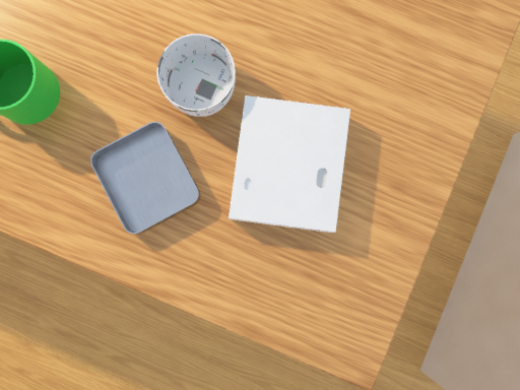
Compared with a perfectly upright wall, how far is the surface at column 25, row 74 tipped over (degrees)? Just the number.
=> 90
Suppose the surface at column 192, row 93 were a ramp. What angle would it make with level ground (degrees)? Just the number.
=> 0
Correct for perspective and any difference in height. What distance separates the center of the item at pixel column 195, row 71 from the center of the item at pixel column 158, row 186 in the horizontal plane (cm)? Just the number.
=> 15
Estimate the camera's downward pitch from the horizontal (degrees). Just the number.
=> 85
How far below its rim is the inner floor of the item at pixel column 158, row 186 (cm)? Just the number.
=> 3
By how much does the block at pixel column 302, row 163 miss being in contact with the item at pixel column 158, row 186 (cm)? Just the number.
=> 4
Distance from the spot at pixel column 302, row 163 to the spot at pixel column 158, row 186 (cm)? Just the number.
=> 20
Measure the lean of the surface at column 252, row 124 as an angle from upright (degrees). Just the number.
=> 90
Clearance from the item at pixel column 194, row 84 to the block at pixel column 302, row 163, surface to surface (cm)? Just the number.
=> 2
